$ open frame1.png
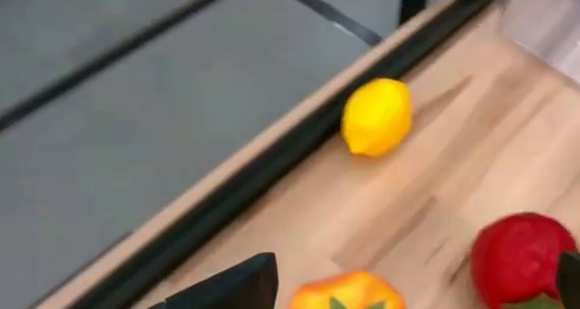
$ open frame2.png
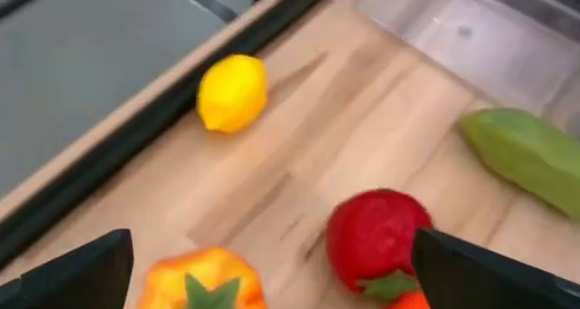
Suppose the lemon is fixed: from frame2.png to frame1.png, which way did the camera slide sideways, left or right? Left.
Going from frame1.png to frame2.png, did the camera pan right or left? Right.
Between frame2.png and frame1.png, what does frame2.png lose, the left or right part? Left.
